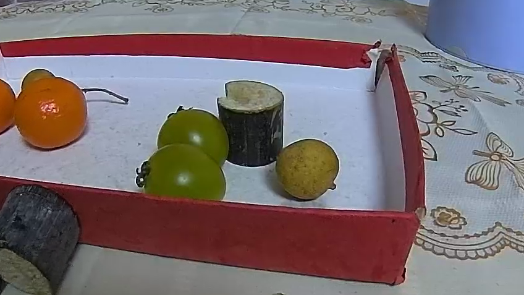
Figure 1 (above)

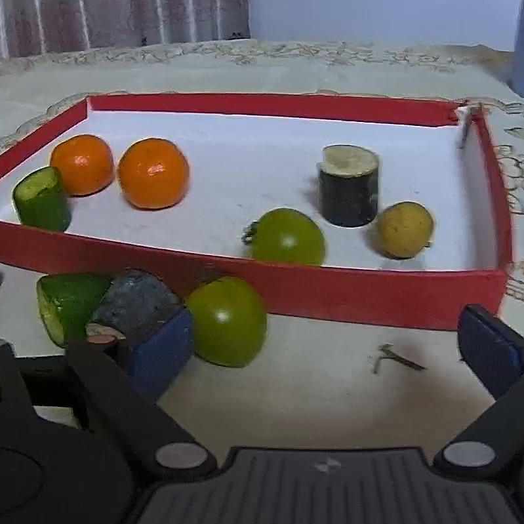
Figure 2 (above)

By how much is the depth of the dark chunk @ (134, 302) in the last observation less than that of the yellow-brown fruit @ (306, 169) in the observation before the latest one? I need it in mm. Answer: 30 millimeters
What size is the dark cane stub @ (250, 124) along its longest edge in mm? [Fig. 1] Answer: roughly 48 millimeters
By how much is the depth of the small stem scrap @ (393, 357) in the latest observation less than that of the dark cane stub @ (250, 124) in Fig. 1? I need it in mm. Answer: 37 millimeters
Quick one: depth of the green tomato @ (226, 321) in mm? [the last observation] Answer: roughly 179 millimeters
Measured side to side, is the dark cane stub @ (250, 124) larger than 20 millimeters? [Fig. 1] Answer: yes
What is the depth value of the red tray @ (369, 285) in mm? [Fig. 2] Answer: roughly 195 millimeters
